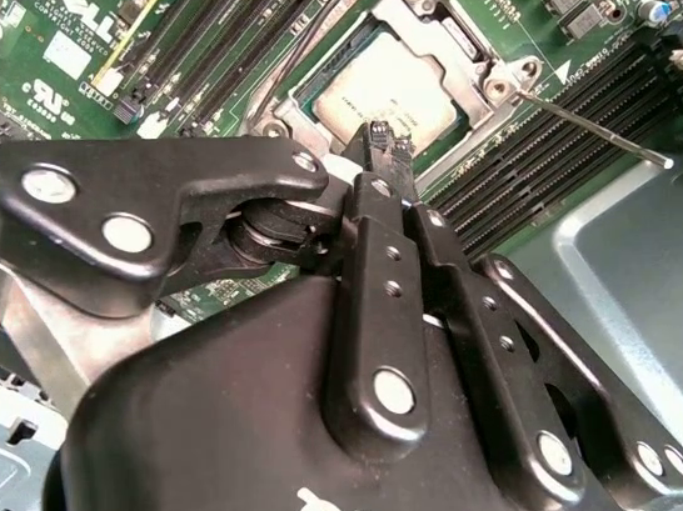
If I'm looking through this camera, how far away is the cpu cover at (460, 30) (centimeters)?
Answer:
16.9 centimeters.
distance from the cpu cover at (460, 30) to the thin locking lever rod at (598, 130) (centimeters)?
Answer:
It comes to 5.9 centimeters.
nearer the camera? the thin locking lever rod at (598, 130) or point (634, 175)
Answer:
The closer one is the thin locking lever rod at (598, 130).
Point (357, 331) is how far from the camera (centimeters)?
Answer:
About 7.8 centimeters.
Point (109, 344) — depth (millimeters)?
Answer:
It's about 73 millimeters away.
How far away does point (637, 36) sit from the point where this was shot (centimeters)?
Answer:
The depth is 17.2 centimeters.
